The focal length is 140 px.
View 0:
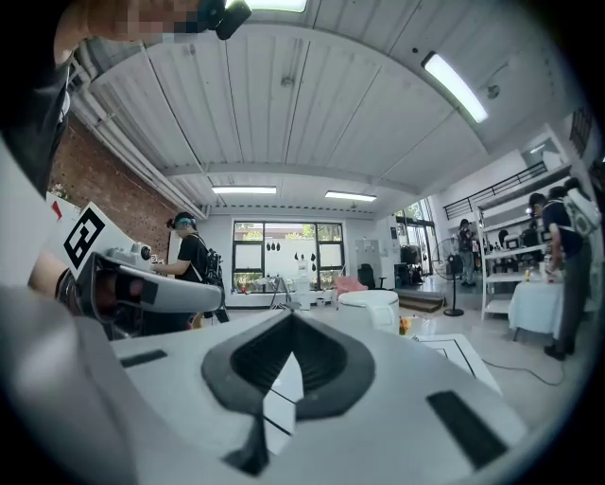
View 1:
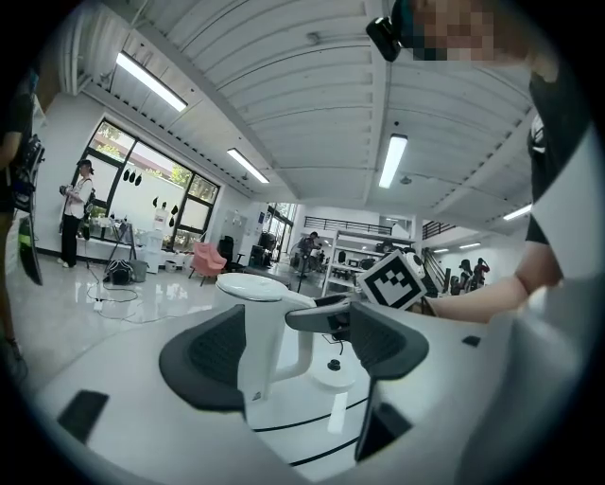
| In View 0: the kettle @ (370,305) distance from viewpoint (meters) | 0.2 |
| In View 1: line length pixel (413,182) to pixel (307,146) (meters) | 2.1 |
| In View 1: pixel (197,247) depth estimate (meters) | 2.7 |
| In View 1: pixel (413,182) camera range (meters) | 2.3 |
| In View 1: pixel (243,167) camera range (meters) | 3.2 |
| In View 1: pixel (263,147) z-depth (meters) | 2.4 |
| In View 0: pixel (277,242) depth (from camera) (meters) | 4.2 |
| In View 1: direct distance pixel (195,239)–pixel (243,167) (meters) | 2.3 |
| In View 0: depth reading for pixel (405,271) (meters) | 3.9 |
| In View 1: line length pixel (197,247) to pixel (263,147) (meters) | 2.4 |
